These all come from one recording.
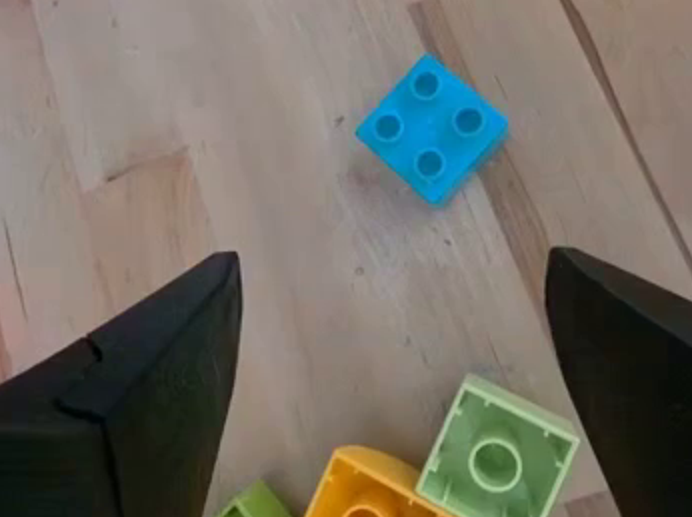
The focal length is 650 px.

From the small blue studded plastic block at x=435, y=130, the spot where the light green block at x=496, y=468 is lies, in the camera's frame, 1 inch to the right, 3 inches down and 1 inch back.
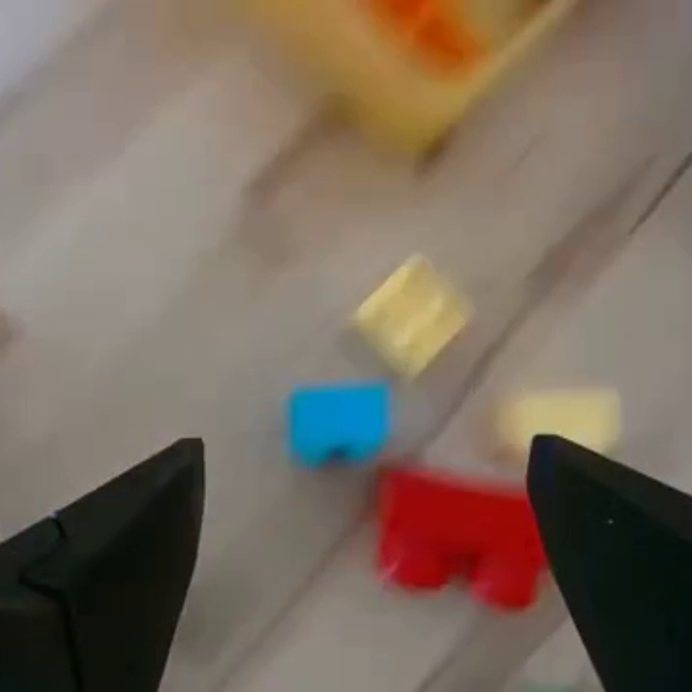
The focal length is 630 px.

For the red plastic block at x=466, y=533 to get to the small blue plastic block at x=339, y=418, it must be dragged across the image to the left.
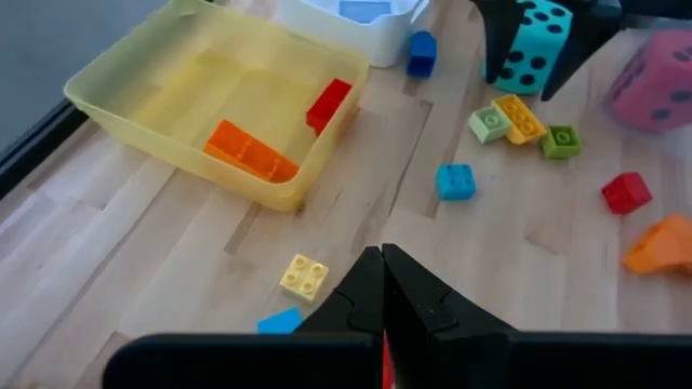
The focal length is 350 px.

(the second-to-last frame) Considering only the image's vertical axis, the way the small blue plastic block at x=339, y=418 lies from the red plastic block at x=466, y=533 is up.
